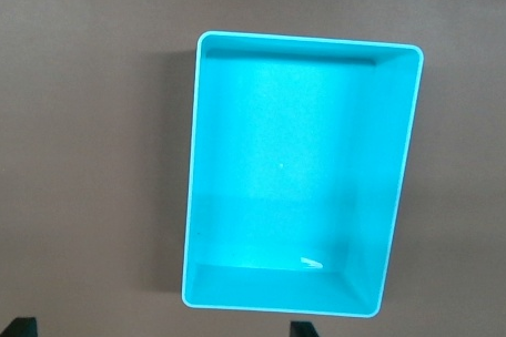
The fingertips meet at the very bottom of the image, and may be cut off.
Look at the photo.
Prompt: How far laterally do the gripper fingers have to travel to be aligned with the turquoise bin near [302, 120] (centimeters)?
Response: 15.4 centimeters right.

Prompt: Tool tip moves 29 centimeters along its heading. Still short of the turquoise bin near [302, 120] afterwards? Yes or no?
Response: Yes.

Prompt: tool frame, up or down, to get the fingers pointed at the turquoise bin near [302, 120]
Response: Up.

